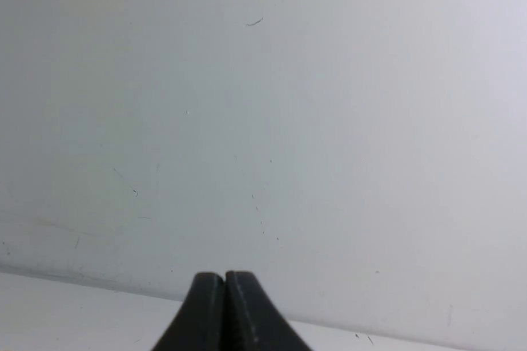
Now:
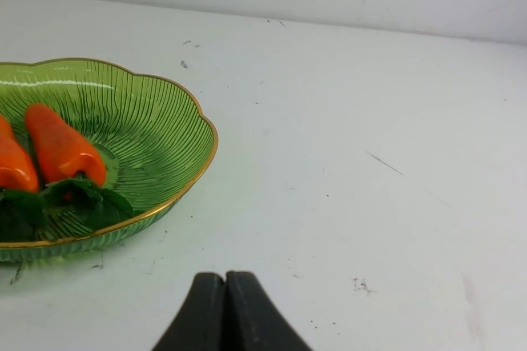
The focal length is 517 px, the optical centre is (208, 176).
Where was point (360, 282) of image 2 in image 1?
out of view
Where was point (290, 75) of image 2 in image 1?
out of view
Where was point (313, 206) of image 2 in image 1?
out of view
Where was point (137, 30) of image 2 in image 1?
hidden
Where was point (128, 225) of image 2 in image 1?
out of view
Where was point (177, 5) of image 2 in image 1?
hidden
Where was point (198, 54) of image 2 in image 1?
out of view
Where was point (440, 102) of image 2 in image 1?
out of view
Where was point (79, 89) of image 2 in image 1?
out of view
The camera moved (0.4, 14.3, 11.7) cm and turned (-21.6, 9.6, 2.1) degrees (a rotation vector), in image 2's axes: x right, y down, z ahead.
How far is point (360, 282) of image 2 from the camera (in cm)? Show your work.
In image 1: out of view, so can't triangulate
Depth: about 33.0 cm
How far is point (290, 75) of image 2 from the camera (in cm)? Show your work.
In image 1: out of view, so can't triangulate
Depth: about 58.5 cm
